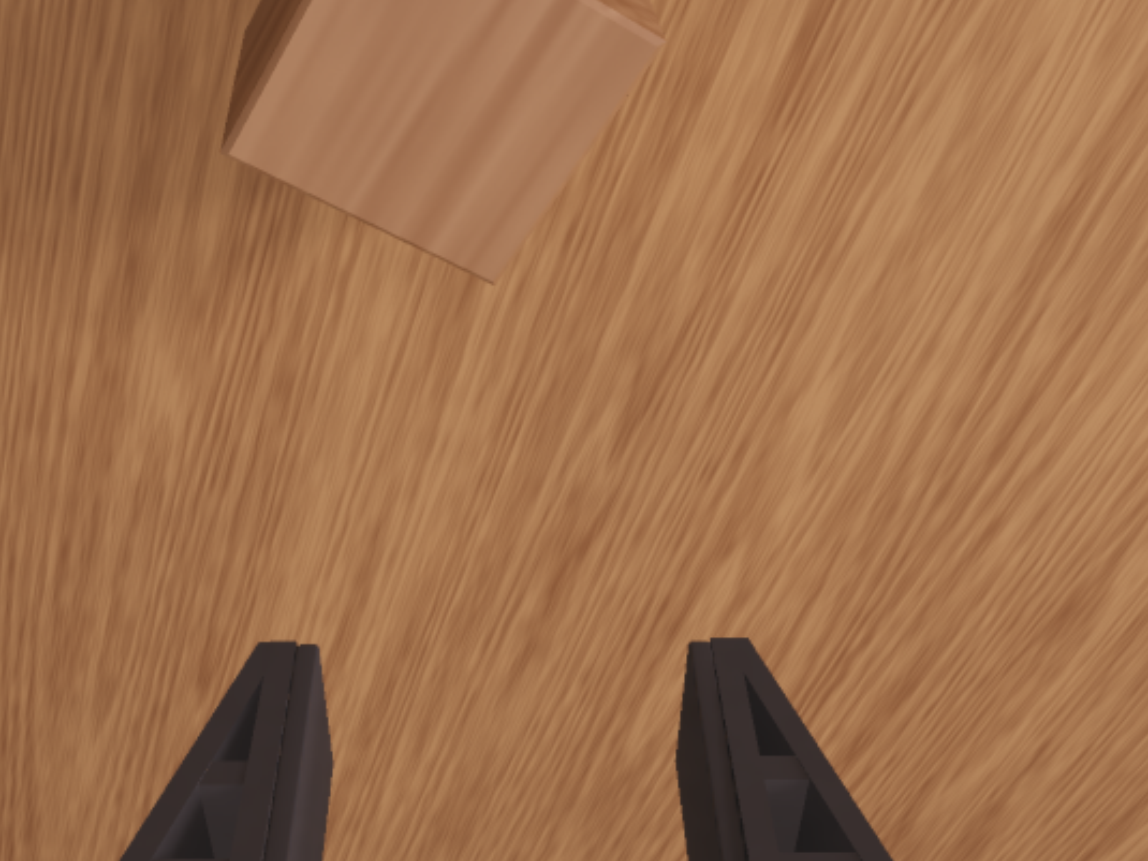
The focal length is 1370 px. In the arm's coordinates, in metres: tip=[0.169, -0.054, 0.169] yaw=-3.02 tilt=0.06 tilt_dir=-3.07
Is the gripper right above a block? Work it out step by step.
Block: at (440, 61)
Where the gripper would land: (452, 119)
Gap right in the picture ≈ -0.002 m
Gap up in the picture ≈ 0.009 m
Picture right, in the arm's axes = (cos(yaw), sin(yaw)) = (cos(-3.02), sin(-3.02)) = (-0.993, -0.121)
Picture up, in the arm's axes = (-sin(yaw), cos(yaw)) = (0.121, -0.993)
Move = gap right · picture right + gap up · picture up = -0.002 · (-0.993, -0.121) + 0.009 · (0.121, -0.993) = (0.003, -0.009) m
Goal = tip + move = (0.169, -0.054) + (0.003, -0.009) = (0.172, -0.063) m
Length of the move = √(0.003² + (-0.009)²) = 0.009 m
Lined up (within 0.02 m)? 0.009 < 0.02, so yes
